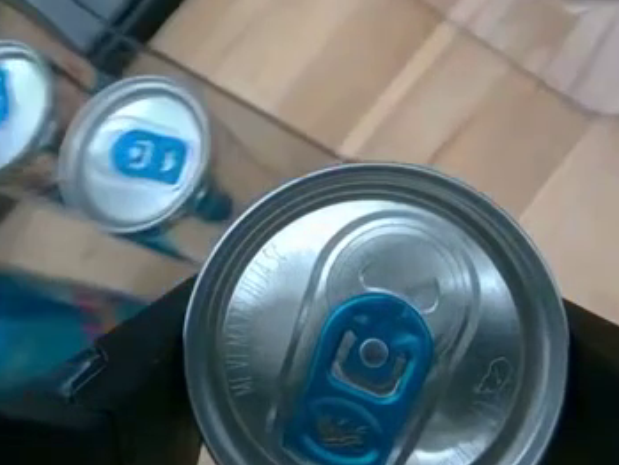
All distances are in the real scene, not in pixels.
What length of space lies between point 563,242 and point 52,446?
0.27 m

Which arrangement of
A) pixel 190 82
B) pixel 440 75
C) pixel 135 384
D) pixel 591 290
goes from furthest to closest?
pixel 190 82 > pixel 440 75 > pixel 591 290 > pixel 135 384

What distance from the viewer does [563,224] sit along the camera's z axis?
27.6cm

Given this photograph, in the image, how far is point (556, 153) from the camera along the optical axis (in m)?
0.28

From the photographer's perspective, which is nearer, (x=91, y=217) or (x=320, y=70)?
(x=91, y=217)

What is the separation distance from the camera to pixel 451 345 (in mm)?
81

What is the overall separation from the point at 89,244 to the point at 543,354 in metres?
0.30

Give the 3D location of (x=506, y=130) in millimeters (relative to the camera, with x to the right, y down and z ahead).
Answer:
(99, -52, 291)

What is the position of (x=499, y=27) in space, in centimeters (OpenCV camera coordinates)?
(10.0, -10.8, 30.2)

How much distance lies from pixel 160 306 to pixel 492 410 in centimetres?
5.1

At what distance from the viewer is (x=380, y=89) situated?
311 millimetres

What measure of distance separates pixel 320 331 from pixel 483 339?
2.2cm

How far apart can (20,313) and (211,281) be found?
14.2 centimetres

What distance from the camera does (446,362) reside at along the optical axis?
0.08 metres

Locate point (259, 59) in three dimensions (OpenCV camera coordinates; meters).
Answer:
(-0.029, -0.102, 0.333)

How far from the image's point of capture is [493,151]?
0.952ft

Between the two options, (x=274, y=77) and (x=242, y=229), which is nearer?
(x=242, y=229)

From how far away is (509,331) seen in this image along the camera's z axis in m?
0.08

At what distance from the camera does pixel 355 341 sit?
0.08 metres

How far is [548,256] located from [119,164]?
19.9 centimetres

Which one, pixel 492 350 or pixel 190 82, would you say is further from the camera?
pixel 190 82

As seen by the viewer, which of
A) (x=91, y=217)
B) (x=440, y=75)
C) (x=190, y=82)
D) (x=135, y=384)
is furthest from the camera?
(x=190, y=82)

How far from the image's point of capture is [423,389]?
8.0 cm
